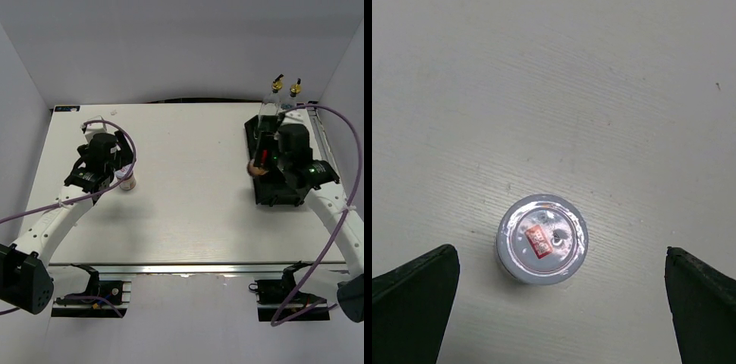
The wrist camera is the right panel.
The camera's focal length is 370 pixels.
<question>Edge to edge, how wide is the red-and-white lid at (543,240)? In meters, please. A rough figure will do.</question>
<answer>0.06m</answer>
